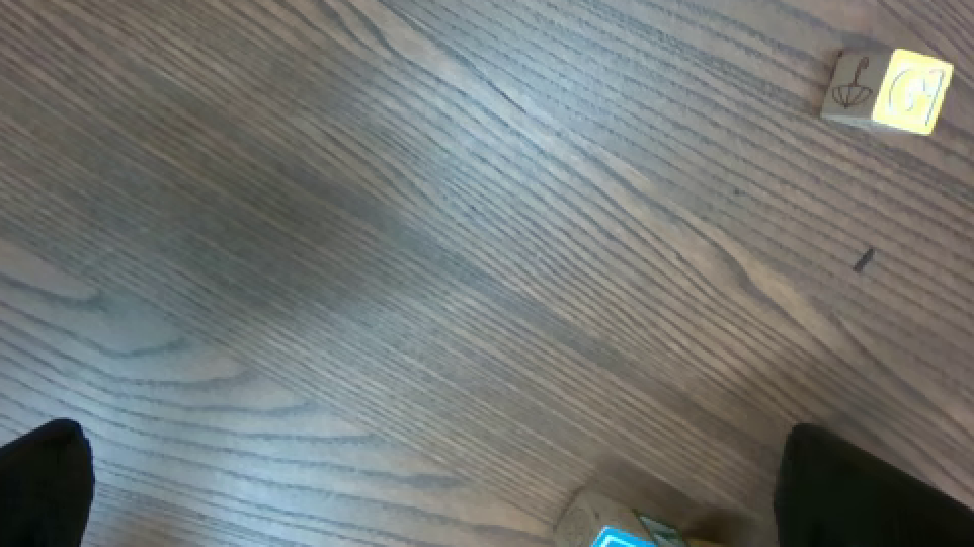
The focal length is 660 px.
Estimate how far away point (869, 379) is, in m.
0.330
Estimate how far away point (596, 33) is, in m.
0.278
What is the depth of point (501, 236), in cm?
29.0
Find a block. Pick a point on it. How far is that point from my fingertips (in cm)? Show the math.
Where the fingertips would meet: pixel (420, 460), depth ≈ 9.5 cm
Block: pixel (883, 96), depth ≈ 26.7 cm
Forward = object depth - fingertip depth = 26.7 - 9.5 = 17.2 cm
Right of the fingertips ≈ 18.8 cm
Down from the fingertips ≈ -8.8 cm
Total distance = sqrt(forward^2 + right^2 + down^2) = sqrt(17.2^2 + 18.8^2 + (-8.8)^2) = 27.0 cm
